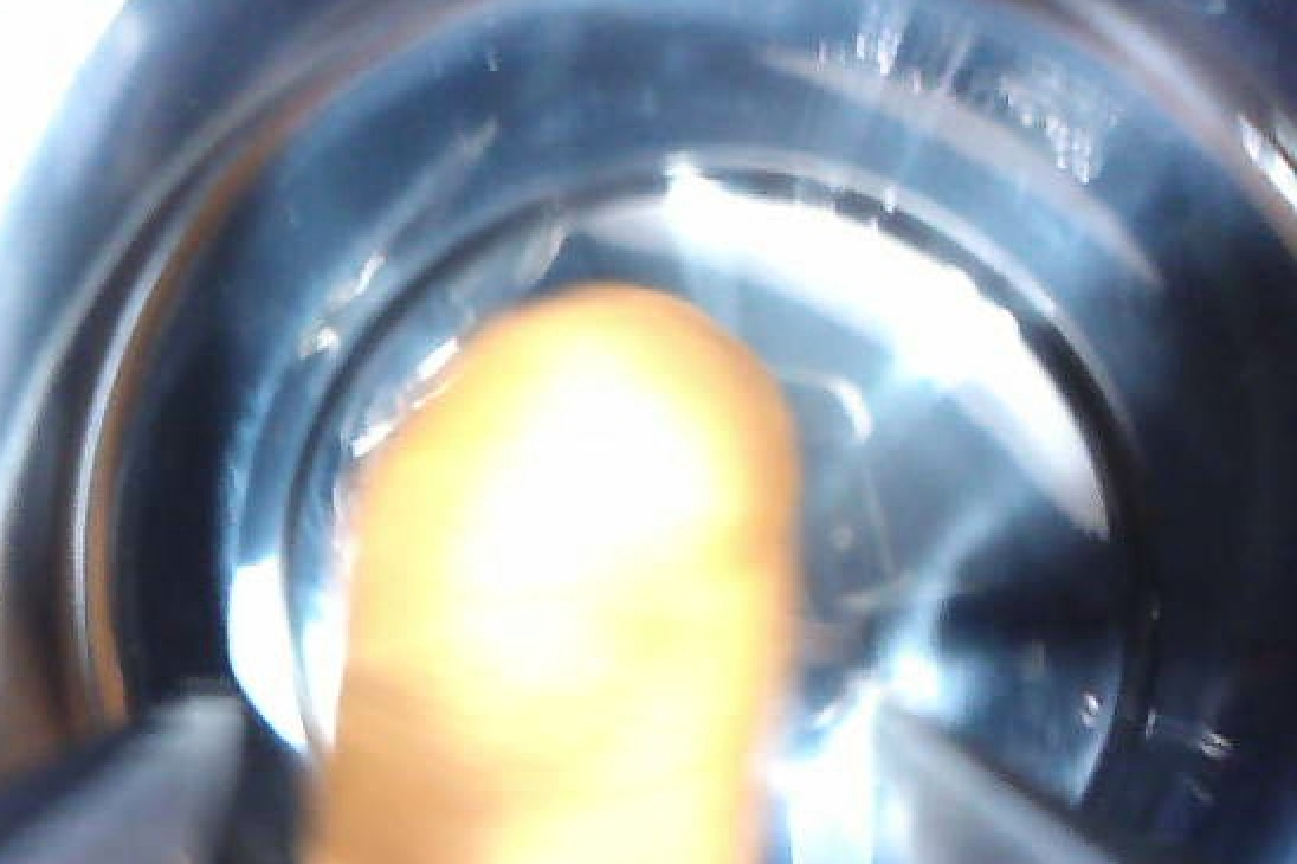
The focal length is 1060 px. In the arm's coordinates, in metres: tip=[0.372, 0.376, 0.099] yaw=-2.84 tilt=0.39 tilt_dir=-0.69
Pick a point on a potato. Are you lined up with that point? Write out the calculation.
Potato: pixel (555, 649)
Where the gripper would land: (557, 709)
Offset right in the picture ≈ 0.003 m
Offset up in the picture ≈ 0.011 m
Picture right, in the arm's axes = (cos(yaw), sin(yaw)) = (cos(-2.84), sin(-2.84)) = (-0.955, -0.297)
Picture up, in the arm's axes = (-sin(yaw), cos(yaw)) = (0.297, -0.955)
Move = offset right * picture right + offset up * picture up = 0.003 * (-0.955, -0.297) + 0.011 * (0.297, -0.955) = (0.000, -0.011) m
Target = tip + move = (0.372, 0.376) + (0.000, -0.011) = (0.372, 0.365) m
Length of the move = sqrt(0.000^2 + (-0.011)^2) = 0.011 m
Lined up (within 0.02 m)? 0.011 < 0.02, so yes
